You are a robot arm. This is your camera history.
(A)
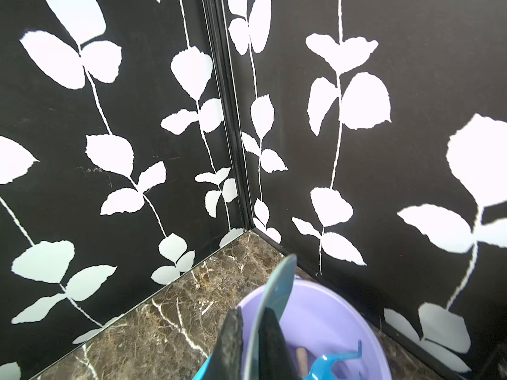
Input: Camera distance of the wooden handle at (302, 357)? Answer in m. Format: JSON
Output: {"result_m": 0.396}
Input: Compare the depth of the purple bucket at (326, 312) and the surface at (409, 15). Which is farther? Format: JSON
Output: {"result": "purple bucket at (326, 312)"}
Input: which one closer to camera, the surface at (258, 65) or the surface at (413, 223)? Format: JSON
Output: {"result": "surface at (413, 223)"}
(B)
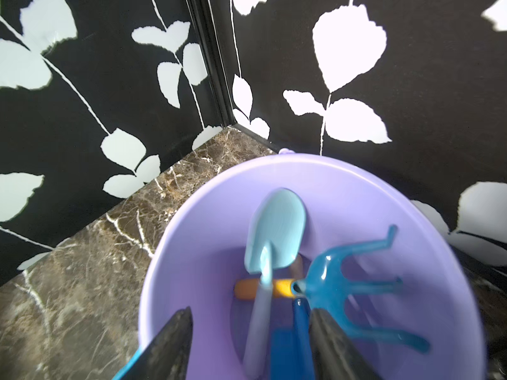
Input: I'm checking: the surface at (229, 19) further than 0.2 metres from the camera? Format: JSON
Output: {"result": true}
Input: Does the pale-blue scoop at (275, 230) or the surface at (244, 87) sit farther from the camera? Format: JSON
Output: {"result": "surface at (244, 87)"}
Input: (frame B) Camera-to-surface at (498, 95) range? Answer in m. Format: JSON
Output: {"result_m": 0.213}
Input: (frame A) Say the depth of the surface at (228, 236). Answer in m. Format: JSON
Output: {"result_m": 0.749}
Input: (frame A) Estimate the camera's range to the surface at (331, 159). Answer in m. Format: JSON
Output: {"result_m": 0.421}
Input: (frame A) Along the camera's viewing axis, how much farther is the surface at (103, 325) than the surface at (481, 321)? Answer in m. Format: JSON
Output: {"result_m": 0.219}
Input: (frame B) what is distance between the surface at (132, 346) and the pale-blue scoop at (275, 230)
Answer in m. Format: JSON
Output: {"result_m": 0.256}
